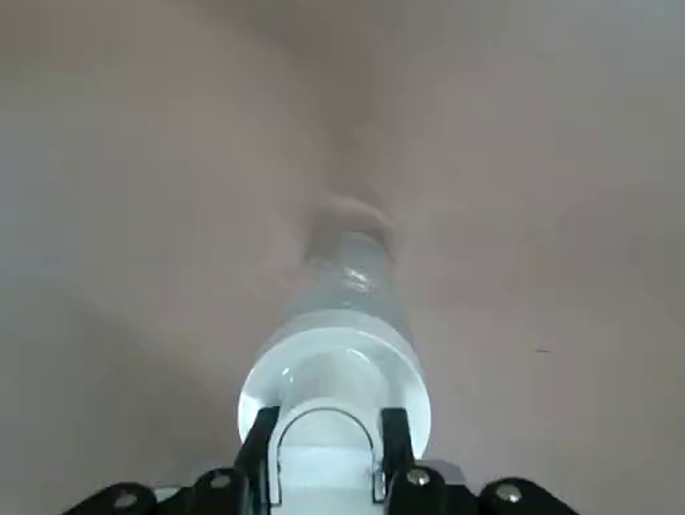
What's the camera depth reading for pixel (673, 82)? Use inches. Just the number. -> 13.8
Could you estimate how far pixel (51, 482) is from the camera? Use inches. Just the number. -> 16.2
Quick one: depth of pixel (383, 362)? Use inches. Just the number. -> 6.3
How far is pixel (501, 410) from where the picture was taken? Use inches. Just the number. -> 15.5
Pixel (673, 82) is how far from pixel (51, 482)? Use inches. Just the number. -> 21.5
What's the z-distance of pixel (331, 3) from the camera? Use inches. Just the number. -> 13.6
